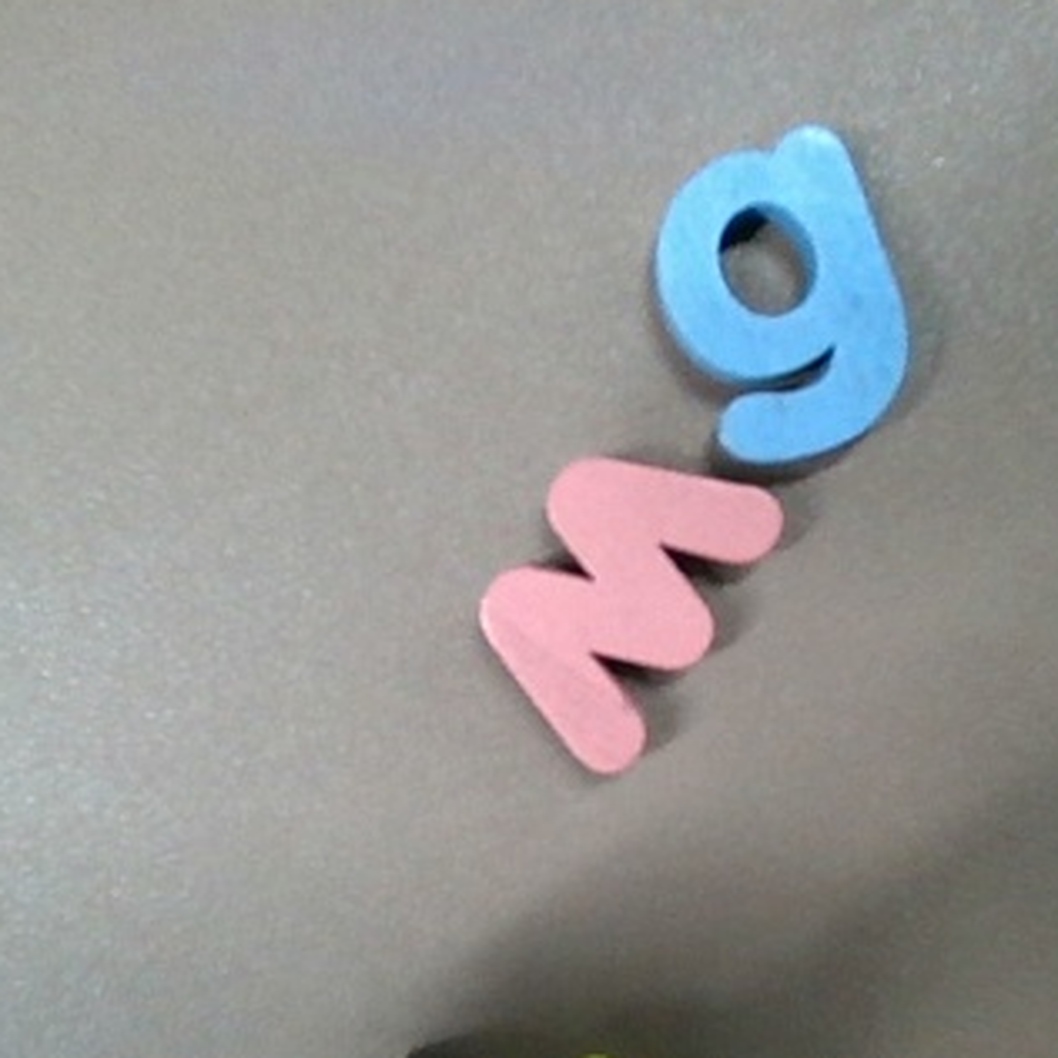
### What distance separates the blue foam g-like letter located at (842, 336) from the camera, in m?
Roughly 0.138 meters.

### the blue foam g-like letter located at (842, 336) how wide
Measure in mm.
24 millimeters, roughly.

